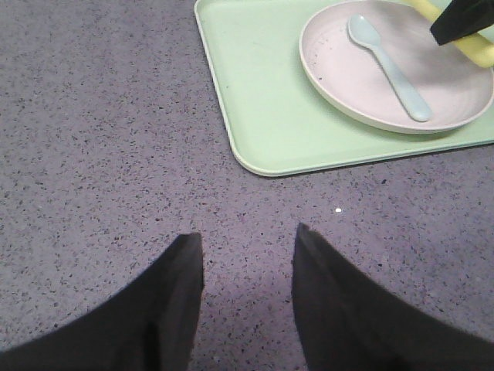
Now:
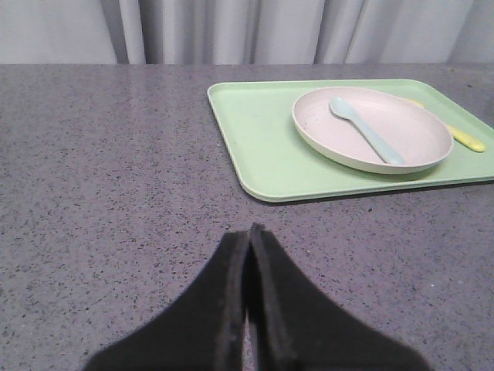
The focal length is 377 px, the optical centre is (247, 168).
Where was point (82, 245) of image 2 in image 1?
[46, 240]
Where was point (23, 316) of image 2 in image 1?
out of view
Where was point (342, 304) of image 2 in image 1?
hidden
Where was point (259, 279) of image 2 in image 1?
on the gripper
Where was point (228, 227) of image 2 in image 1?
[216, 211]
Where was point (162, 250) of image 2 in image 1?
[139, 245]
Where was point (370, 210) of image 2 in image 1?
[383, 182]
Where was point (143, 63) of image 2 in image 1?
out of view
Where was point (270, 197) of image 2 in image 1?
[266, 171]
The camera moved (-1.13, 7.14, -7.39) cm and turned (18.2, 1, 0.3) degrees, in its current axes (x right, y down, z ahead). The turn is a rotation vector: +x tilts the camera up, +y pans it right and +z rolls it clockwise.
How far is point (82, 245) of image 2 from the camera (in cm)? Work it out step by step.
Match in image 1: (46, 240)
Lens distortion: small
Corrected for the turn = (46, 240) rotated by (-18.2, -1, -0.3) degrees = (12, 380)
Disparity in y = 380 − 245 = 135 px
Pixels from centre = 380 − 168 = 212 px
Depth = (focal length × move down − pixels from centre × move ahead) ÷ disparity = (377 × 7.14 − 212 × (-7.39)) ÷ 135 = (2691.78 − (-1566.68)) ÷ 135 = 4258.46 ÷ 135 = 31.5 cm
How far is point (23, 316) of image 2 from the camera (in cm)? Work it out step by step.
Match in image 1: out of view, so can't triangulate
Depth by eye ≈ 26.2 cm
